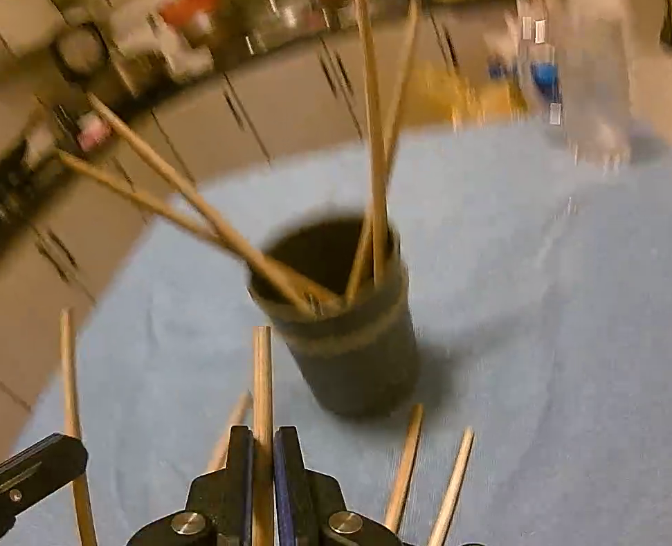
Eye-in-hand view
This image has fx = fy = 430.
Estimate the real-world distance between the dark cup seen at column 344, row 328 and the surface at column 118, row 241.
Straight line: 1269 mm.

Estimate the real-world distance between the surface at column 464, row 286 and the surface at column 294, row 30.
Straight line: 1493 mm.

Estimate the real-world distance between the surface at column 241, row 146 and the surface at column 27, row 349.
Straight line: 1071 mm.

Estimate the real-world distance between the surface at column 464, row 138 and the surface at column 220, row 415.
Straight line: 412 mm.

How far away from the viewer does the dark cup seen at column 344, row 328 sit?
Approximately 202 mm.

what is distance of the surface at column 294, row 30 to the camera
The depth is 1445 mm.

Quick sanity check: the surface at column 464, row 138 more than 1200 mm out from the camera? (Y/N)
N.

